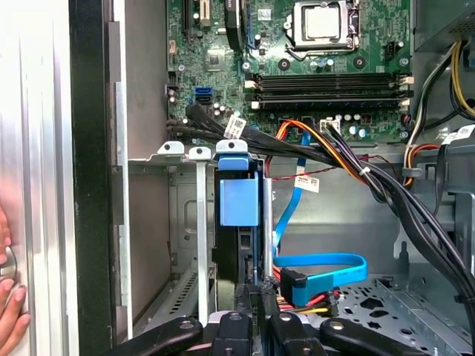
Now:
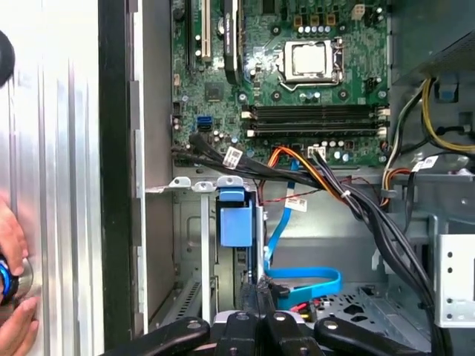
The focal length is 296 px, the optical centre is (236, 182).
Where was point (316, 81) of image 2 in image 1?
[329, 47]
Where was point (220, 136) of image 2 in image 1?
[221, 110]
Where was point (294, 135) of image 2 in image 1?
[304, 108]
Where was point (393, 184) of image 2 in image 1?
[416, 162]
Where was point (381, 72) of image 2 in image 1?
[402, 36]
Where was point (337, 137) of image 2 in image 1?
[352, 110]
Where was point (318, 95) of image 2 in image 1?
[331, 63]
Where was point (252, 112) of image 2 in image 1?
[257, 81]
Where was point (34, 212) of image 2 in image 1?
[18, 197]
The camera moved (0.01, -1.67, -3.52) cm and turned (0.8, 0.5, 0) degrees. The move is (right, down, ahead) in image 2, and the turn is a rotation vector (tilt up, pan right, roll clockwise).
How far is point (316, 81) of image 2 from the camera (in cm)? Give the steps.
In image 1: (329, 47)
Lens distortion: small
Corrected for the turn = (329, 47) rotated by (-0.8, -0.5, 0) degrees = (326, 52)
Shift in y = 52 - 81 = -29 px
Pixels from centre = 52 - 182 = -130 px
Depth = (focal length * move down - pixels from centre * move ahead) / shift = (296 * (-1.67) - (-130) * (-3.52)) / (-29) = (-494.32 - 457.6) / (-29) = -951.92 / (-29) = 32.8 cm
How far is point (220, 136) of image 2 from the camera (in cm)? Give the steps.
In image 1: (221, 110)
Lens distortion: small
Corrected for the turn = (221, 110) rotated by (-0.8, -0.5, 0) degrees = (218, 114)
Shift in y = 114 - 136 = -22 px
Pixels from centre = 114 - 182 = -68 px
Depth = (focal length * move down - pixels from centre * move ahead) / shift = (296 * (-1.67) - (-68) * (-3.52)) / (-22) = (-494.32 - 239.36) / (-22) = -733.68 / (-22) = 33.3 cm
